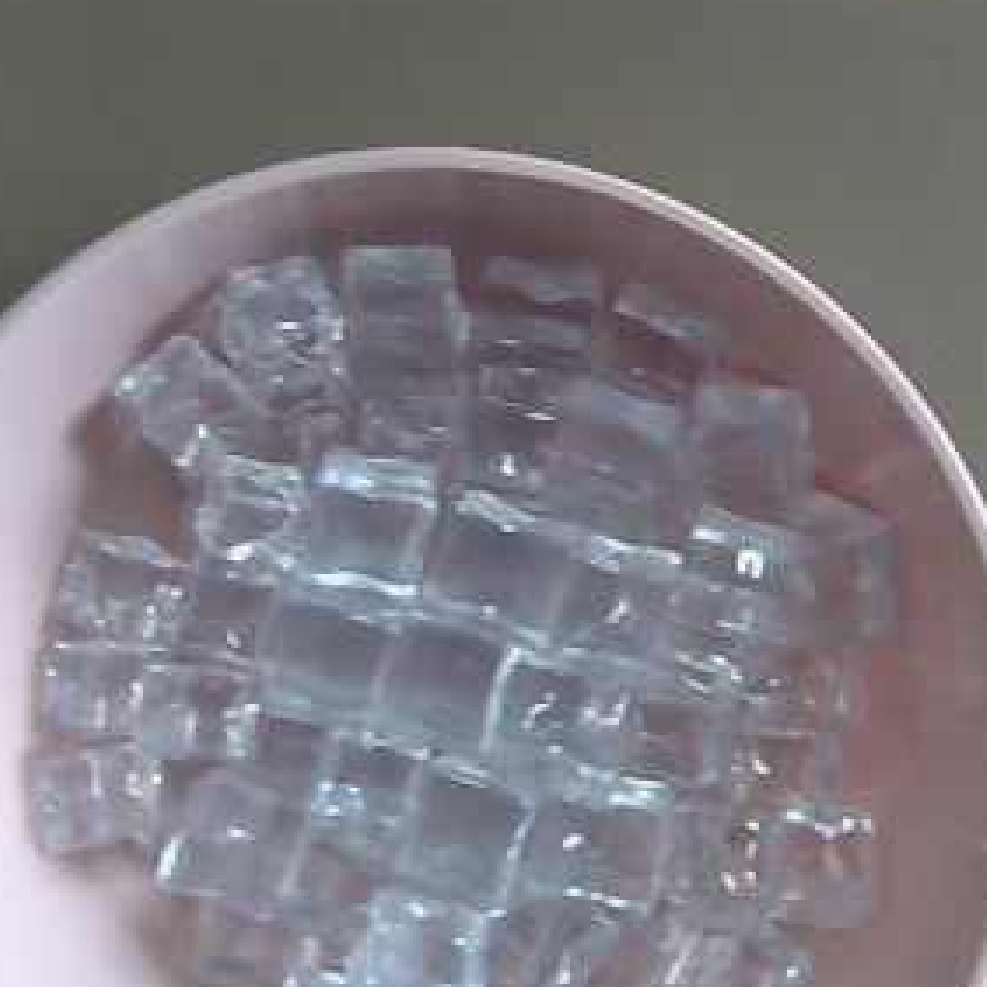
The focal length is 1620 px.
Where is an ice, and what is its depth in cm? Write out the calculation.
Pixel: (99, 796)
Edge pixels: (33, 808), (157, 787)
Size in pixels = sqrt((157 - 33)**2 + (808 - 787)**2) = 126 px
True size ~ 2.4 cm
Depth = focal length * true size / size in pixels = 1620 * 2.4 / 126 = 30.9 cm
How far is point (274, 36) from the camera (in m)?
0.357
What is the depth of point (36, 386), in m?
0.287
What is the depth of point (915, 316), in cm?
35.4
